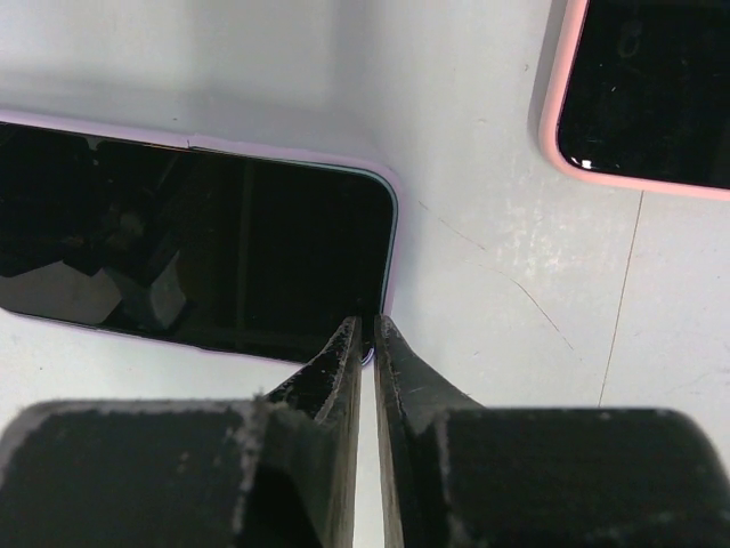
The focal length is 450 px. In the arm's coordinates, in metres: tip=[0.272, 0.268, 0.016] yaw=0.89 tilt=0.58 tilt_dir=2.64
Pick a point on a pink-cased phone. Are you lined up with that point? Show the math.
Pink-cased phone: at (566, 46)
Spot straight below the gripper: (368, 313)
Error right in the picture: about 0.056 m
Error up in the picture: about 0.082 m
Picture right, in the arm's axes = (cos(yaw), sin(yaw)) = (cos(0.89), sin(0.89)) = (0.629, 0.777)
Picture up, in the arm's axes = (-sin(yaw), cos(yaw)) = (-0.777, 0.629)
Move = error right * picture right + error up * picture up = 0.056 * (0.629, 0.777) + 0.082 * (-0.777, 0.629) = (-0.028, 0.095) m
New position = tip + move = (0.272, 0.268) + (-0.028, 0.095) = (0.244, 0.363) m
Distance to move = sqrt((-0.028)^2 + 0.095^2) = 0.099 m
Lined up (within 0.02 m)? 0.099 >= 0.02, so no
